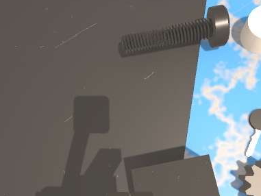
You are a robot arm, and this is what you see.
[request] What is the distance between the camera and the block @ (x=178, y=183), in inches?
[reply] 6.1 in.
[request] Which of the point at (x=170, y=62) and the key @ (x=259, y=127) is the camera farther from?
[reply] The point at (x=170, y=62).
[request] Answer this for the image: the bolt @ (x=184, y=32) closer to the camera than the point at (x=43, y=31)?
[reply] Yes.
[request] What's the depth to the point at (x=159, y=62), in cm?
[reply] 23.8 cm.
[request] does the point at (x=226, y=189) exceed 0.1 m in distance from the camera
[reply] Yes.
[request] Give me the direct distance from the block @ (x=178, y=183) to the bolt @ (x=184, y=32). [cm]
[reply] 14.0 cm.
